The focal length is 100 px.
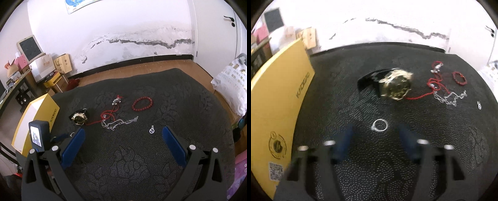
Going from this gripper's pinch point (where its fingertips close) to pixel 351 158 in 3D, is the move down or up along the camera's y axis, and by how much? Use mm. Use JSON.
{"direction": "down", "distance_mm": 36}

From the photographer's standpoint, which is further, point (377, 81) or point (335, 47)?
point (335, 47)

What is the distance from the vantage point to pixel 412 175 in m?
0.079

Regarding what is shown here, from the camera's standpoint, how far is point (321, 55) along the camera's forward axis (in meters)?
0.288

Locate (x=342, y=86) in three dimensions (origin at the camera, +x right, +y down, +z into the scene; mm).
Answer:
(-61, -25, 172)

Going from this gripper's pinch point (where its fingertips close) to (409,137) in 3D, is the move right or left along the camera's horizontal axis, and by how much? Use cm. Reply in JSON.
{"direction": "right", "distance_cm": 3.5}

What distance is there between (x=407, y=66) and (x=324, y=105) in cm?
19.8

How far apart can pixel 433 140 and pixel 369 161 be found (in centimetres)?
8.9

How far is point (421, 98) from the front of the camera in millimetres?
149

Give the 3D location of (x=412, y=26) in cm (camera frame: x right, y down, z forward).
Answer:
(57.4, -112.1, 102.7)

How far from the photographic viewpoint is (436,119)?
0.122 m

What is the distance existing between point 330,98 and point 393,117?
0.367 ft

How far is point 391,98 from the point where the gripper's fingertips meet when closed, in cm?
4.5

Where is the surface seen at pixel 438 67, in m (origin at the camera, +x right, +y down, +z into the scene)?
(0.156, -0.081, 0.183)

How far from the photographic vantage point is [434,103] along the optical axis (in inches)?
5.55

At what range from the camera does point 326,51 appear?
125.5 cm

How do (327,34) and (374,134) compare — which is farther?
(327,34)

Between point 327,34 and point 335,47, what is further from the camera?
point 335,47

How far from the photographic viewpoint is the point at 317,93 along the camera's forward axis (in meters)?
0.164

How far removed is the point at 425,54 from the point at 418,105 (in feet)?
0.746

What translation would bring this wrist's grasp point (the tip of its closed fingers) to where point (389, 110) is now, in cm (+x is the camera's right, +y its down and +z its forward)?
(2.2, -1.9, 0.7)

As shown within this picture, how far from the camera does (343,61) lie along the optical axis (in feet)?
0.768

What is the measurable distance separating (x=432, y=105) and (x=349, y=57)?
23.9 cm

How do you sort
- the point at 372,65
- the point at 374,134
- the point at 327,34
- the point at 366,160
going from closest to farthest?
the point at 366,160, the point at 374,134, the point at 372,65, the point at 327,34

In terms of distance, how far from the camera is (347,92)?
162mm

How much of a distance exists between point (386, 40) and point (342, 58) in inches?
50.89

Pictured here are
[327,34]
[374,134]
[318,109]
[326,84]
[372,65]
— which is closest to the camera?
[374,134]
